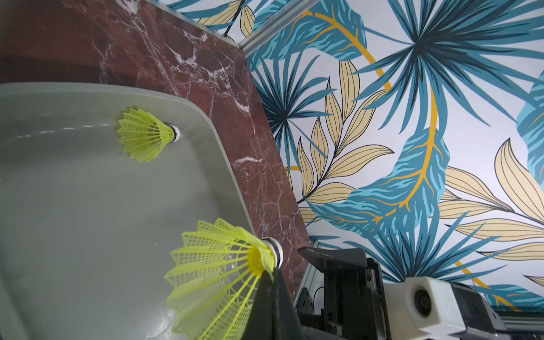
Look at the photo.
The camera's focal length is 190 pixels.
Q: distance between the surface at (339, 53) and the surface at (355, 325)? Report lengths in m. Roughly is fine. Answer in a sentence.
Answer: Going straight from the surface at (339, 53) to the surface at (355, 325) covers 0.63m.
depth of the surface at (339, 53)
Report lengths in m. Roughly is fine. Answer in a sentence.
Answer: The range from the camera to the surface at (339, 53) is 0.58m.
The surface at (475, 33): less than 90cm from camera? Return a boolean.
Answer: True
